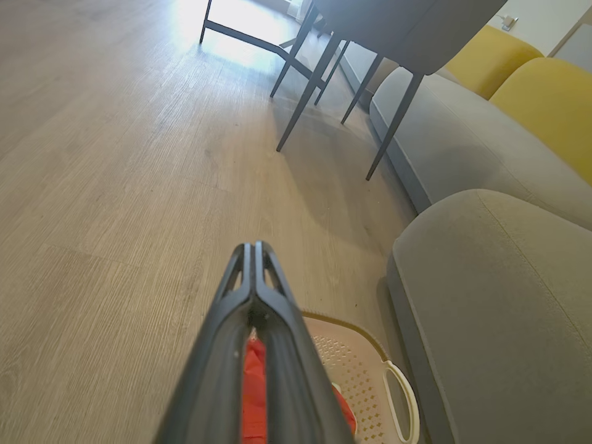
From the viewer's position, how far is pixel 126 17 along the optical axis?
4.839 ft

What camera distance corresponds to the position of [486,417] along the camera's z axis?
46.7cm

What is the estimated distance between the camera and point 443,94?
1284mm

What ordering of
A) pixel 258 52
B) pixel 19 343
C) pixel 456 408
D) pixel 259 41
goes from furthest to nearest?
pixel 258 52, pixel 259 41, pixel 456 408, pixel 19 343

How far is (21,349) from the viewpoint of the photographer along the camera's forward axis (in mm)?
390

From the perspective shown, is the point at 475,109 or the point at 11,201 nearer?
the point at 11,201

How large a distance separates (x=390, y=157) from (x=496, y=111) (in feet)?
1.59

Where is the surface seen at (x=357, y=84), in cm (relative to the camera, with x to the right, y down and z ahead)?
(37.9, -85.9, 189.7)

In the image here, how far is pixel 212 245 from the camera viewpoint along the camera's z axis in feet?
2.26

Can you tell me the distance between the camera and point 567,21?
6.142ft

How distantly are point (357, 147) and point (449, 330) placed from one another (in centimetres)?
101.4

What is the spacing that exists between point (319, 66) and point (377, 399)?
95.4cm

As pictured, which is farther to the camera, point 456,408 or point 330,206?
point 330,206

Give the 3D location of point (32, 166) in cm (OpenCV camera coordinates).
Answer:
(-61.0, -12.9, 62.1)

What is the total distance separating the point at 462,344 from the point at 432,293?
0.11 metres

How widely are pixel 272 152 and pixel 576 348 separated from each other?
92.0 centimetres

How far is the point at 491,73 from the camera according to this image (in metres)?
1.83

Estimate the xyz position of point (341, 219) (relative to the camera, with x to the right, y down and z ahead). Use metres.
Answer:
(0.140, -0.009, 0.975)

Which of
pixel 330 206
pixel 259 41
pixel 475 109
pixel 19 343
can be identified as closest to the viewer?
pixel 19 343

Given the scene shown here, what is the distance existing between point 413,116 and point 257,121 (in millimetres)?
666

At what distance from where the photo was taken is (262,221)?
0.82 metres

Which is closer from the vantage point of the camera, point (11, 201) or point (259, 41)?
point (11, 201)

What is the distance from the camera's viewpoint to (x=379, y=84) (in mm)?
1742
